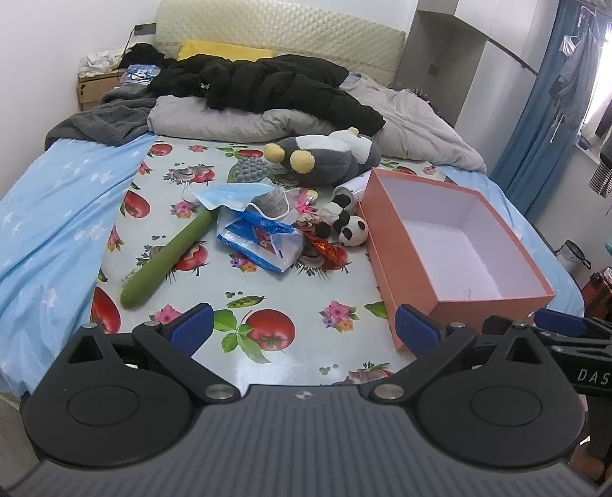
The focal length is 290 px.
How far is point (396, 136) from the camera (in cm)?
89.2
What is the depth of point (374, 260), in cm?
51.1
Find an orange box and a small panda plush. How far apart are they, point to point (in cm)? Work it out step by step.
Orange box: pixel (443, 250), depth ~ 59.4 cm
Small panda plush: pixel (354, 233), depth ~ 52.0 cm
Gap across the image ~ 22.5 cm
Depth gap = 59.4 - 52.0 = 7.4 cm
Straight-line distance = sqrt(gap across the image**2 + depth gap**2) = sqrt(22.5**2 + 7.4**2) = 23.7 cm
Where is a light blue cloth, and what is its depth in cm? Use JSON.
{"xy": [64, 266], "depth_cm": 35.4}
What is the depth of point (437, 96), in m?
2.005
